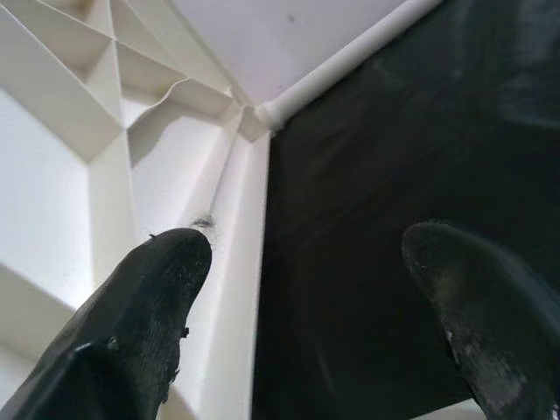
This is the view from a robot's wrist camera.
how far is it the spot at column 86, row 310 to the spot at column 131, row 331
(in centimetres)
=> 1.0 centimetres
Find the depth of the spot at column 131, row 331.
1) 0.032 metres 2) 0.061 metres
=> 2) 0.061 metres
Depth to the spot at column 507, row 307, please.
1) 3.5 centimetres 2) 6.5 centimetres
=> 2) 6.5 centimetres
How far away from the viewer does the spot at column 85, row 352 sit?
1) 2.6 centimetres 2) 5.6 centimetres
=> 2) 5.6 centimetres
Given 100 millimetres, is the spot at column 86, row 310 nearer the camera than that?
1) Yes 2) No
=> 1) Yes
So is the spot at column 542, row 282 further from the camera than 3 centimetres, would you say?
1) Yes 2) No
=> 1) Yes
